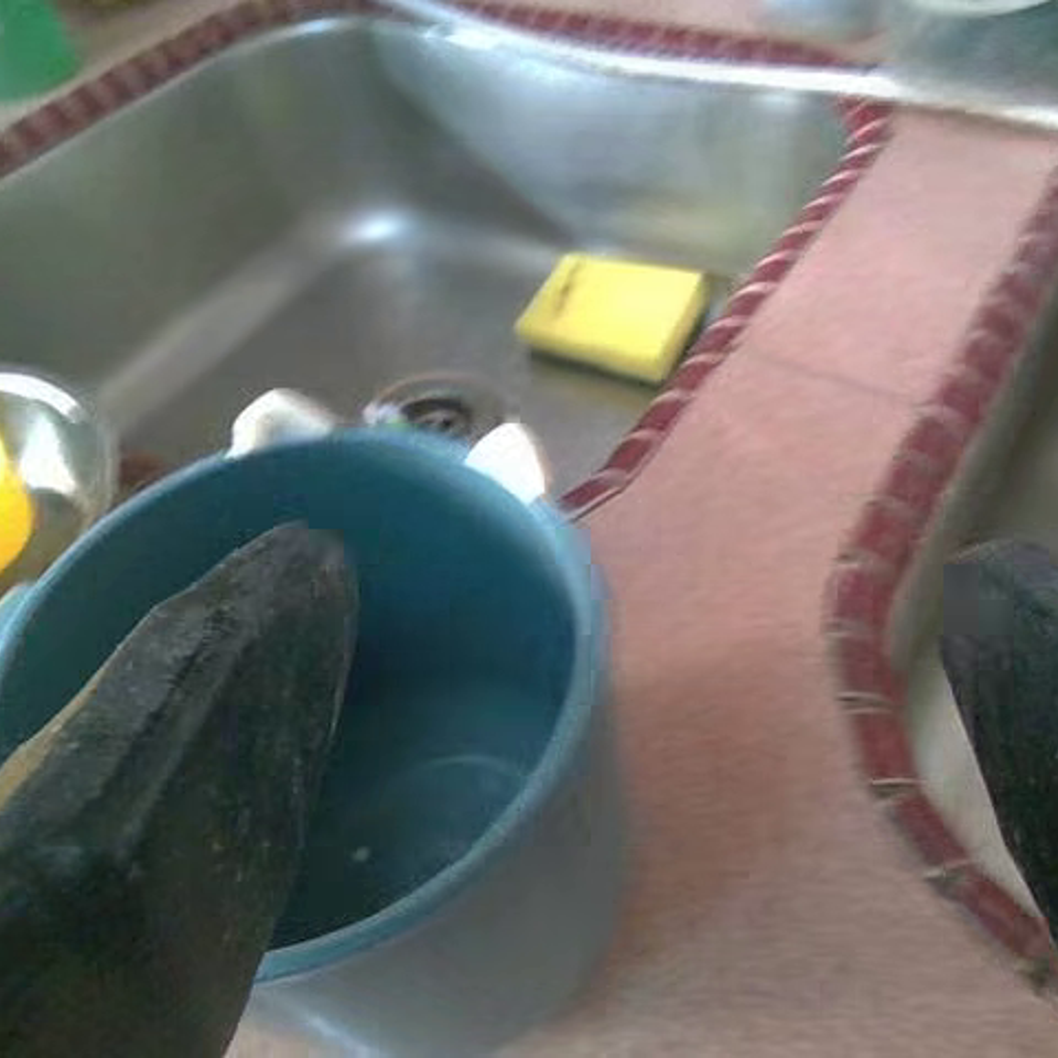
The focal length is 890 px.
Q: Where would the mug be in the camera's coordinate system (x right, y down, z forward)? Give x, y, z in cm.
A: (-1.5, 4.1, 9.7)
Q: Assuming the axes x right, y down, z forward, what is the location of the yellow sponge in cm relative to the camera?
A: (1.4, -11.9, 51.5)
